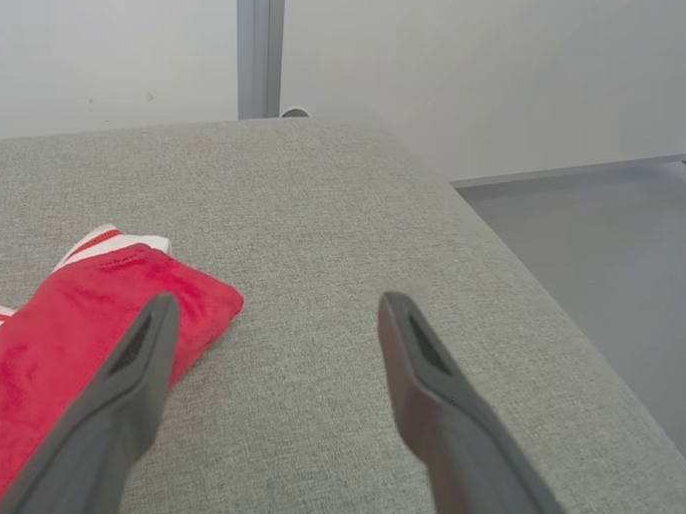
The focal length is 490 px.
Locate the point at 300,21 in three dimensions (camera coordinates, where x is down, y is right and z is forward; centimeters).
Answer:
(-29.1, -5.2, 59.1)

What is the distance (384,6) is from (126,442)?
2.127ft

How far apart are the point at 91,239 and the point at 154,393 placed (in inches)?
5.76

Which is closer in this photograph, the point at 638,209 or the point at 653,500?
the point at 653,500

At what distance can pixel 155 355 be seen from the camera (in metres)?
0.089

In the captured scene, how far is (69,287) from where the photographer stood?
187 mm

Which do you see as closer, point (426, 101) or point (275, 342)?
point (275, 342)

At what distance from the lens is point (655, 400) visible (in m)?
0.740

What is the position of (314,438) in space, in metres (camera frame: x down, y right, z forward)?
(0.077, -0.013, 0.215)

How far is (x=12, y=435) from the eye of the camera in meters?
0.156

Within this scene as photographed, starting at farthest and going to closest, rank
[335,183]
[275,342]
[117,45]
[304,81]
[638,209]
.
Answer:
[638,209] > [304,81] > [117,45] > [335,183] > [275,342]

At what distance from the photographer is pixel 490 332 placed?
0.283 meters

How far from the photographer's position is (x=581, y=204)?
3.373ft

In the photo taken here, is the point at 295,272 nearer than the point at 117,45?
Yes

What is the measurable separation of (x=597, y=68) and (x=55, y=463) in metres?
0.929

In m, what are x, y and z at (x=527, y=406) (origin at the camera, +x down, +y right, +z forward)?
(0.070, 0.085, 0.253)

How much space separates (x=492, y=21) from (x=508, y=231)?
382 millimetres

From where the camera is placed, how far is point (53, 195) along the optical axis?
0.293m

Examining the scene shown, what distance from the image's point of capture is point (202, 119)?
558mm

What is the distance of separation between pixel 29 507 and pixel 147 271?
148 millimetres

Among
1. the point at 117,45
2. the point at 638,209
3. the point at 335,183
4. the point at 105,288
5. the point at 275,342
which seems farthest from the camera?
the point at 638,209

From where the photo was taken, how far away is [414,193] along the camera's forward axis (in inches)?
14.43
